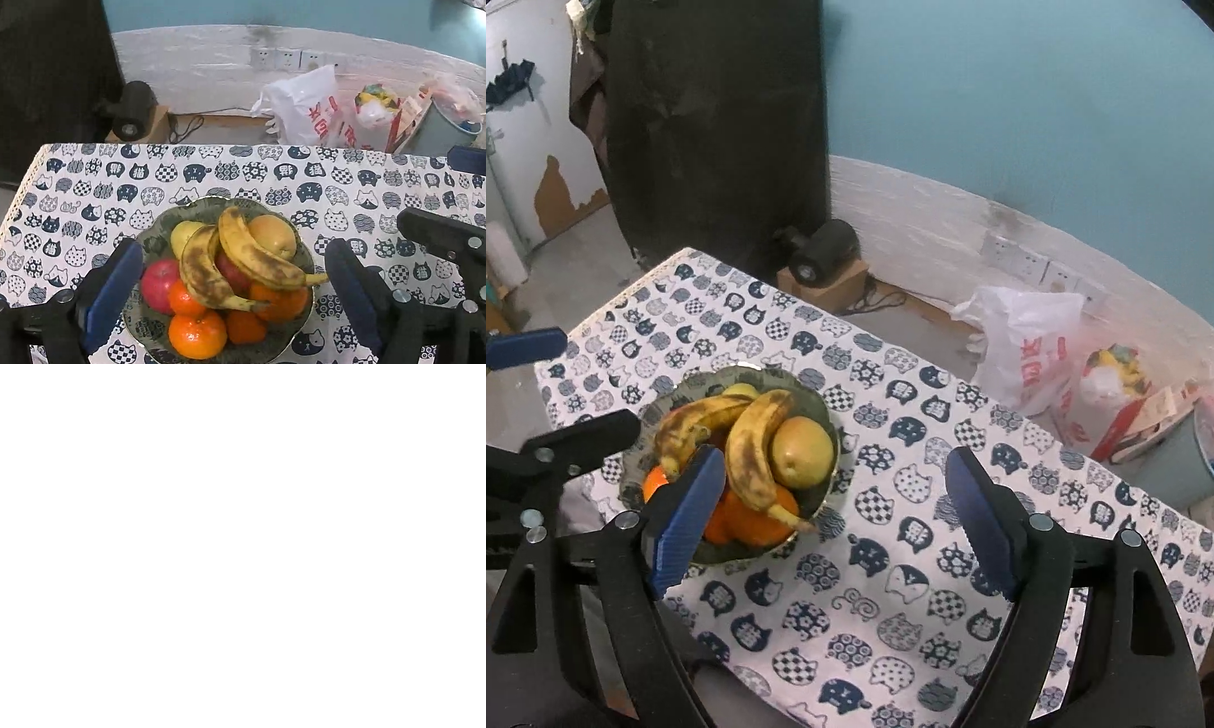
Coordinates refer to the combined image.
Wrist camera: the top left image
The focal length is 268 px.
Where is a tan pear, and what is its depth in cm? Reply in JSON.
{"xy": [273, 236], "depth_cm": 29.2}
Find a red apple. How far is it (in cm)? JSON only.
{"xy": [160, 284], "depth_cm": 28.3}
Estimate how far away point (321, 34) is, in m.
0.77
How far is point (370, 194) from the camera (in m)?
0.41
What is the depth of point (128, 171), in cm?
46.5
